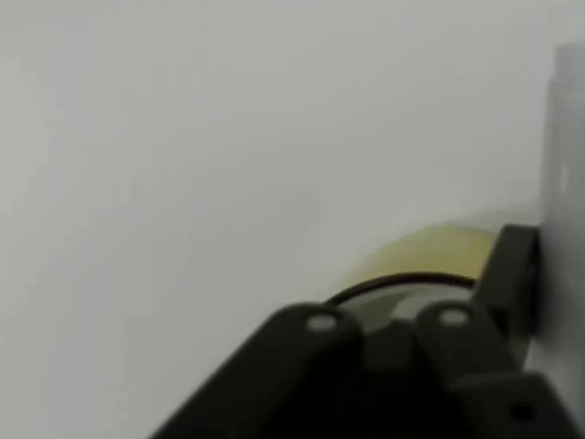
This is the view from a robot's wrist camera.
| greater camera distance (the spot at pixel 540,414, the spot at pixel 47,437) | The spot at pixel 47,437. |
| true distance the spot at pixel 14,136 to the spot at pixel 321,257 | 4.7 inches. |
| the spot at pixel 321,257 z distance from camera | 12.5 inches. |
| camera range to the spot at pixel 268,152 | 12.4 inches. |
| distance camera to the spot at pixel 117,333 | 13.4 inches. |
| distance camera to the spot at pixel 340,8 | 11.7 inches. |
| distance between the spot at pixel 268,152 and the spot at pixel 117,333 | 3.6 inches. |
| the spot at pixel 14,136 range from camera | 13.1 inches. |
